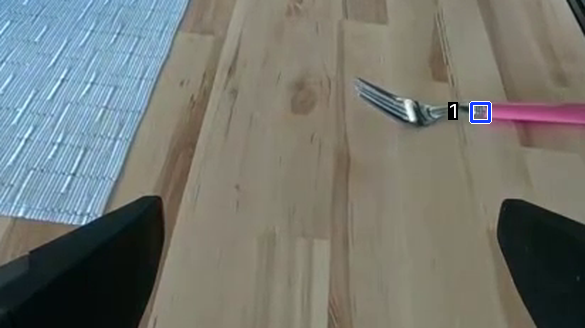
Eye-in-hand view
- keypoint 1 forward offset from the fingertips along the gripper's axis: 22.9 centimetres
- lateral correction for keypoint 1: right
